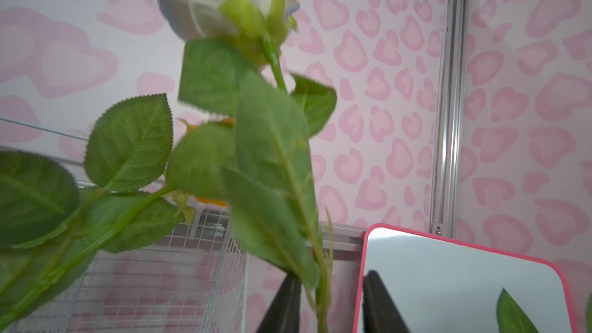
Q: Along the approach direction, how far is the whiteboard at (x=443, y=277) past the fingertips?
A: 16.1 cm
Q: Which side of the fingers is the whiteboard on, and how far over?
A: Right 15.7 cm
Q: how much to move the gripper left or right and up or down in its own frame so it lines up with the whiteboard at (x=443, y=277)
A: Right 15.7 cm, down 20.7 cm
